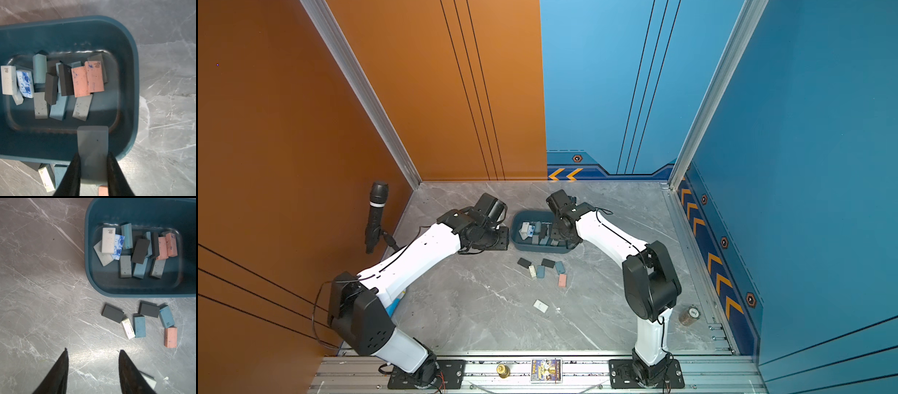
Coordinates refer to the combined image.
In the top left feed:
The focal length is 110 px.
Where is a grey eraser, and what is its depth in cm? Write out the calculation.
Position in the image: (92, 144)
Edges: (79, 155), (107, 155)
Size in the image = 107 - 79 = 28 px
Actual size ≈ 2.2 cm
Depth = focal length × actual size / size in the image = 110 × 2.2 / 28 = 8.6 cm
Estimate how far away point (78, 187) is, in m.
0.080
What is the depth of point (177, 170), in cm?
17.8
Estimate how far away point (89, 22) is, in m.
0.128
